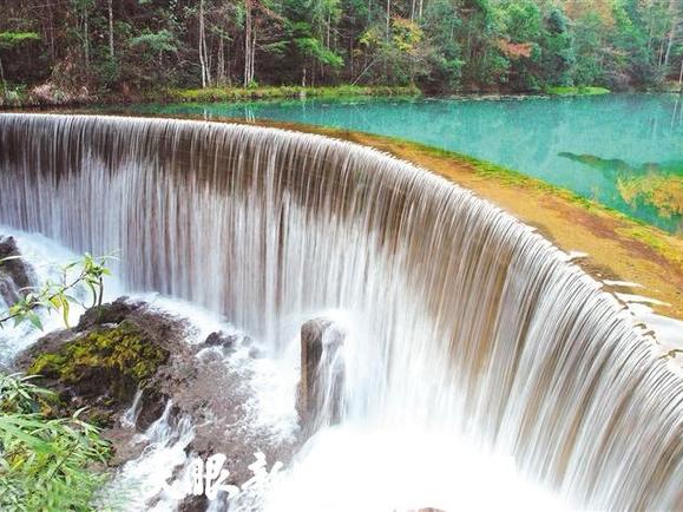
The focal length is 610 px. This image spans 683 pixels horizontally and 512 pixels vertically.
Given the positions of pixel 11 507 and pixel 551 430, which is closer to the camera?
pixel 11 507

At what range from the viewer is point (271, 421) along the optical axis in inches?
161

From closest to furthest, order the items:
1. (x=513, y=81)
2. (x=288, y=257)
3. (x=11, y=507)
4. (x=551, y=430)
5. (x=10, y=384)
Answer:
(x=11, y=507)
(x=10, y=384)
(x=551, y=430)
(x=288, y=257)
(x=513, y=81)

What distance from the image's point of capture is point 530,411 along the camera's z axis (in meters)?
2.72

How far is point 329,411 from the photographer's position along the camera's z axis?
13.2 feet

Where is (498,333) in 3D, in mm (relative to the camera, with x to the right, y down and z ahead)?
(768, 378, 3016)

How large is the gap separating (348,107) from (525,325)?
7.60 meters

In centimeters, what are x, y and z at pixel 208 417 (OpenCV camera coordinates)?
(-90, 109, 411)

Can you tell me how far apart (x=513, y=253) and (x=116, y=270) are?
4573mm

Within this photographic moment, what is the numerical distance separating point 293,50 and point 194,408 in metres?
7.62

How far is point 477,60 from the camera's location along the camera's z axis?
1077 centimetres

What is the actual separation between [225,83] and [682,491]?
9307 millimetres

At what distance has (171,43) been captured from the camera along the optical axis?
31.2 ft

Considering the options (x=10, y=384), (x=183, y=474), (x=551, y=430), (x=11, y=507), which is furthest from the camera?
(x=183, y=474)

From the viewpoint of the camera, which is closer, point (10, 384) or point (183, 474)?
point (10, 384)

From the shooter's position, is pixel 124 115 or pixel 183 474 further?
pixel 124 115

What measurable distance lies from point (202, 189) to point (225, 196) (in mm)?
319

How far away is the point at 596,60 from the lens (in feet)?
27.4

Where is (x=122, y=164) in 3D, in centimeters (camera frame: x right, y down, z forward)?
(-222, -93, 615)

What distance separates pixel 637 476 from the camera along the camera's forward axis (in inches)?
81.2

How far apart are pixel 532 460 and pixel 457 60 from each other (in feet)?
29.8

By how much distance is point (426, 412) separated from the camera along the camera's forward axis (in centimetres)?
368

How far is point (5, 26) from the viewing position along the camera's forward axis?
8552 mm
